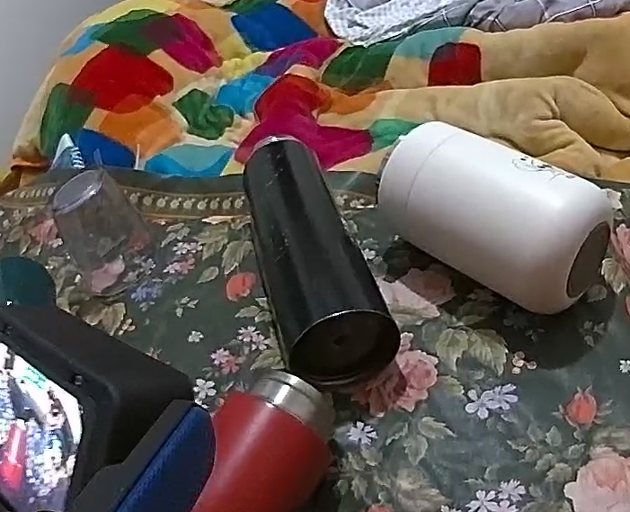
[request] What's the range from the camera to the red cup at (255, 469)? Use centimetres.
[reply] 22.4
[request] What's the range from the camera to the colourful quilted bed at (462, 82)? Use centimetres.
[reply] 74.3
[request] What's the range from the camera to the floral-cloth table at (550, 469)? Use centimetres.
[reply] 24.2
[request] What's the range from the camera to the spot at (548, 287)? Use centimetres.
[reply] 27.6
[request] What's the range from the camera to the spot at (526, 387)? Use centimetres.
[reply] 28.0
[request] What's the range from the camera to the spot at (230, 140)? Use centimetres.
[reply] 79.2
